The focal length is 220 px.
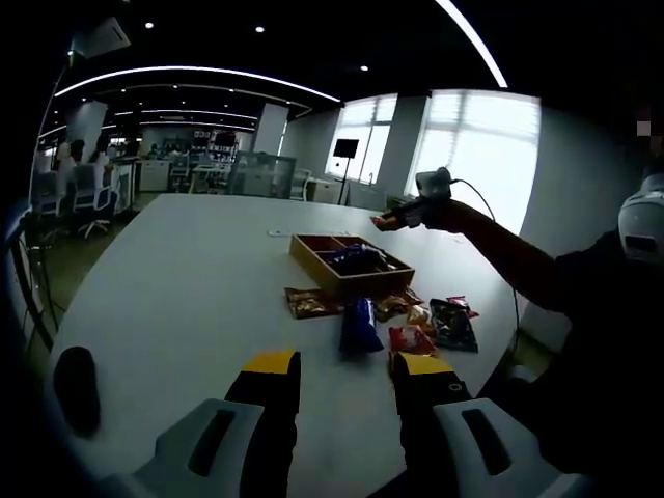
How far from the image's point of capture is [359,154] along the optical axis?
12.322ft

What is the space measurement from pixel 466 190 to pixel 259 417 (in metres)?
2.835

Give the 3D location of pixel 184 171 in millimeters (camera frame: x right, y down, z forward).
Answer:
(-3640, -1830, 3714)

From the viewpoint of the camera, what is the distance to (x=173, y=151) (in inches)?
153.80

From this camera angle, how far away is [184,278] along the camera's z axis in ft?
0.943

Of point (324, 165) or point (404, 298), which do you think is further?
point (324, 165)

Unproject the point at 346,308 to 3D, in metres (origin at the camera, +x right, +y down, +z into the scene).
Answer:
(0.003, 0.080, 0.300)

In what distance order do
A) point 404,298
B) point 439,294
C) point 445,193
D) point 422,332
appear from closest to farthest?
point 422,332, point 404,298, point 445,193, point 439,294

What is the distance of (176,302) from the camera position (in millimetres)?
234

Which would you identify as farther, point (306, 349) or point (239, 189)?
point (239, 189)

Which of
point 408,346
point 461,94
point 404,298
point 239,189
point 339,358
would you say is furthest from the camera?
point 461,94

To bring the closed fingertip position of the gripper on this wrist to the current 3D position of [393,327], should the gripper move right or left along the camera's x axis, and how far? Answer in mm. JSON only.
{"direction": "right", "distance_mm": 80}

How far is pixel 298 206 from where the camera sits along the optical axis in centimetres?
103.2

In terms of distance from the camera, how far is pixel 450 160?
242.1 centimetres

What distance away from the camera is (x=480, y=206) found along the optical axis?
2.165m

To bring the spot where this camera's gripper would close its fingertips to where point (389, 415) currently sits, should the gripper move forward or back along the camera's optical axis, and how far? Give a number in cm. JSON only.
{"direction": "forward", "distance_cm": 4.6}

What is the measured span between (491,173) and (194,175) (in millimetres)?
3996

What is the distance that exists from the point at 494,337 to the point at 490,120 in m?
2.826

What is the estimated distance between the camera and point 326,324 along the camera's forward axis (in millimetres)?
294

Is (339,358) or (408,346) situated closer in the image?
(339,358)

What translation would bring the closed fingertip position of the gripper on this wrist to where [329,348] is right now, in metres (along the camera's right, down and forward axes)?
(-0.016, 0.068, 0.127)

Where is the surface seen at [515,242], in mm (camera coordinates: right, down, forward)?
(364, -21, 359)

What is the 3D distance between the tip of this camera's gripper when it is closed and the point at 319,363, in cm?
12.8

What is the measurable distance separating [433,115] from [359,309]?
10.893ft

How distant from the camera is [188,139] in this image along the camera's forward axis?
4227 mm

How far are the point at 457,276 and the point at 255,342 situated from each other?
0.602 m

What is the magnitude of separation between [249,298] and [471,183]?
271.9 cm
